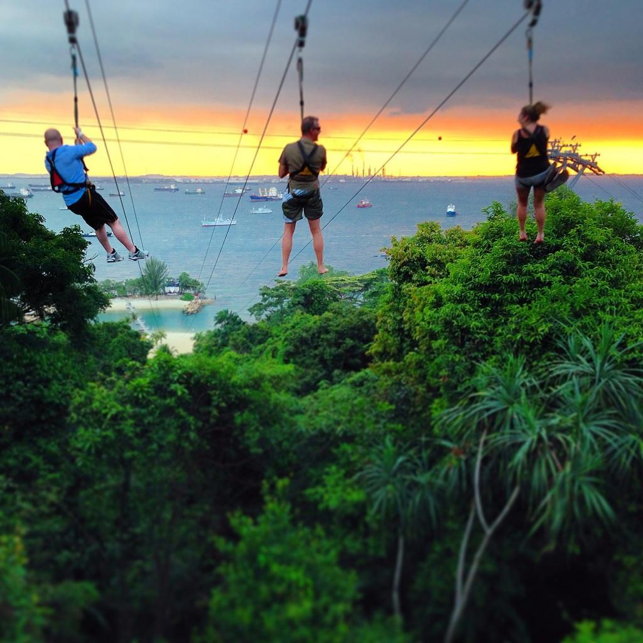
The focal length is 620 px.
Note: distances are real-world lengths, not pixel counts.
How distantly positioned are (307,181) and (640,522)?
251 inches

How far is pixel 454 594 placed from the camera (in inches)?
301

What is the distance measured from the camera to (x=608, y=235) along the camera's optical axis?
13.8m

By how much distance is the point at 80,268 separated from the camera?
16.2m

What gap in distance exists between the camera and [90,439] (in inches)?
383

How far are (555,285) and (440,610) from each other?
6743 mm

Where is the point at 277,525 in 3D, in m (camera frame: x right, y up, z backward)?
(-0.55, -2.55, -7.75)

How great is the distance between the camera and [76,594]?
7.26 metres

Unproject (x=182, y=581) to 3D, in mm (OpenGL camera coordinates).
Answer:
(-1818, -3393, -8102)

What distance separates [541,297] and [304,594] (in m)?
7.36

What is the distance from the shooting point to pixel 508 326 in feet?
36.4

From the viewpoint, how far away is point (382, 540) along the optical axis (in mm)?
8203

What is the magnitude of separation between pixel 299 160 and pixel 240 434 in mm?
4930

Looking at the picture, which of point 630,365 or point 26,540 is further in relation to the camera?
point 630,365

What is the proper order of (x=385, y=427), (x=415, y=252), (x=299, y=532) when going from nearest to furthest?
(x=299, y=532), (x=385, y=427), (x=415, y=252)

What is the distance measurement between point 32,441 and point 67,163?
554 cm

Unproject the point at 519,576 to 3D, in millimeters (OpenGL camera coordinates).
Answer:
(2547, -3281, -7969)

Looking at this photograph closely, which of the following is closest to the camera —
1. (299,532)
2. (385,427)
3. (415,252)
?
(299,532)

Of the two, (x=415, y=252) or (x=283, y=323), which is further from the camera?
(x=283, y=323)

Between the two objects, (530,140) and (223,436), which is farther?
(223,436)

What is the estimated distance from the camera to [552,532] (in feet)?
24.5

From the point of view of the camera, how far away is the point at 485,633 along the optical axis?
7.48 m

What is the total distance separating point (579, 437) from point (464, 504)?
5.78ft
